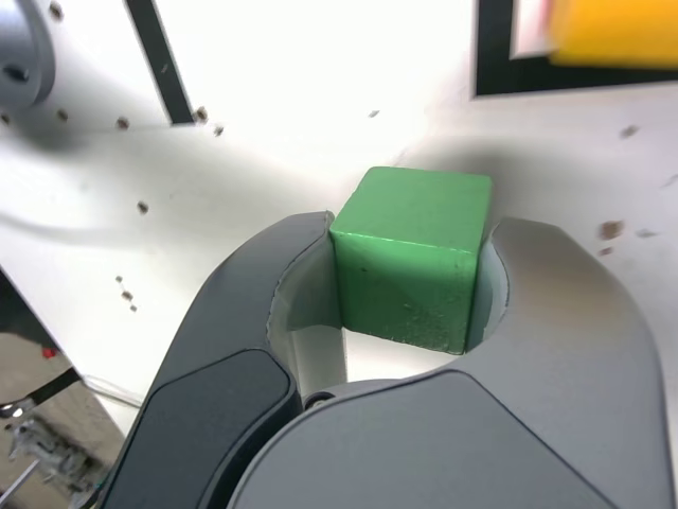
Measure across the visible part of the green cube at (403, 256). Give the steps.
Real size ≈ 5.2 cm
Opposite edges: (391, 339), (417, 169)
Size in pixels = √((417 − 391)² + (339 − 169)²) = 172 px
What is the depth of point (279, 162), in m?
0.265
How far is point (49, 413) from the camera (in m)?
2.710
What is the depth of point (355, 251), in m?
0.109
